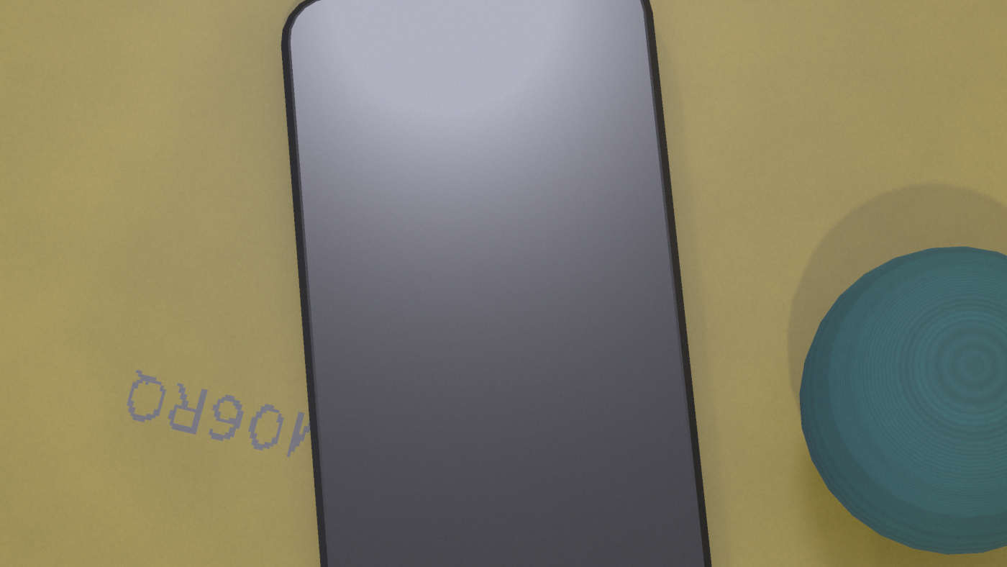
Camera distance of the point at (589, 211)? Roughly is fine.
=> 627 millimetres
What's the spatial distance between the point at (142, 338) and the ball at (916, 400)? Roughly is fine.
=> 155 millimetres
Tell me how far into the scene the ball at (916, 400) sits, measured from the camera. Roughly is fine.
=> 570 millimetres
